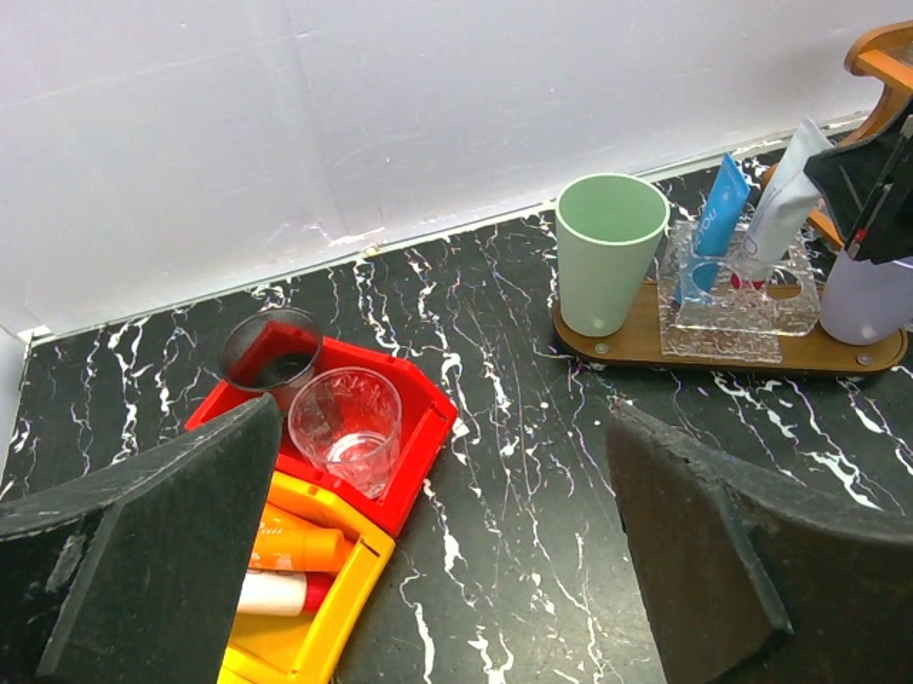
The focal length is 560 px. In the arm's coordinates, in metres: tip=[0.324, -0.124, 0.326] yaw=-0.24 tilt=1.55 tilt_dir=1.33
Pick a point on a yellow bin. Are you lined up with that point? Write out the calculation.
Yellow bin: at (271, 649)
Where the gripper would land if lowered straight down: (476, 652)
Error right in the image ≈ -0.147 m
Error up in the image ≈ 0.002 m
Image right, in the arm's axes = (cos(yaw), sin(yaw)) = (cos(-0.24), sin(-0.24)) = (0.971, -0.238)
Image up, in the arm's axes = (-sin(yaw), cos(yaw)) = (0.238, 0.971)
Move = error right · image right + error up · image up = -0.147 · (0.971, -0.238) + 0.002 · (0.238, 0.971) = (-0.142, 0.037) m
New position = tip + move = (0.324, -0.124) + (-0.142, 0.037) = (0.182, -0.087) m
Length of the move = √((-0.142)² + 0.037²) = 0.147 m
Lined up (within 0.02 m)? 0.147 ≥ 0.02, so no
